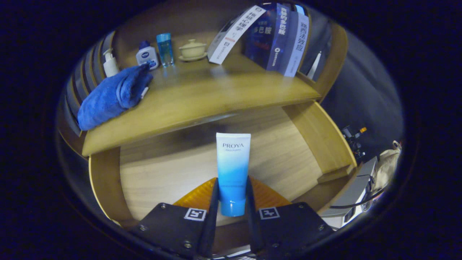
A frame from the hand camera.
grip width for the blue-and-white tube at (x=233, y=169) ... 3 cm
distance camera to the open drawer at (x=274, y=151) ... 24 cm
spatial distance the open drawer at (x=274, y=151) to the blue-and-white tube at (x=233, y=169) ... 15 cm
